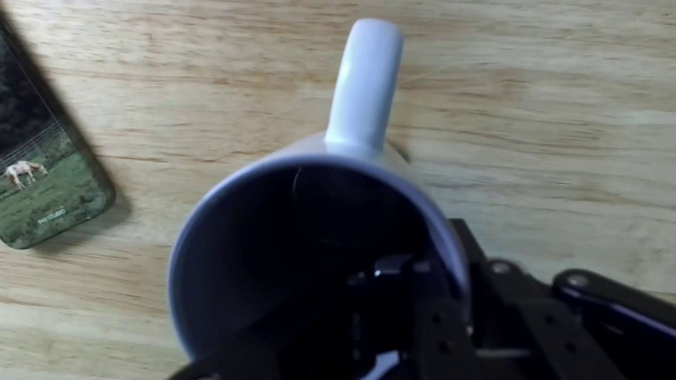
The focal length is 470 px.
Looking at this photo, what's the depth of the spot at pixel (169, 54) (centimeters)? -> 24.1cm
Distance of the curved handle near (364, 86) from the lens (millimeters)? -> 143mm
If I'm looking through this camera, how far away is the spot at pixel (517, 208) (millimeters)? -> 252mm
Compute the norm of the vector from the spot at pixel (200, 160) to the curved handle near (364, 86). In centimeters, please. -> 14.3cm
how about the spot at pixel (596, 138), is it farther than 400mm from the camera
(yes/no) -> no
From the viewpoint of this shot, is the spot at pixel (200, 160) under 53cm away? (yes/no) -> yes
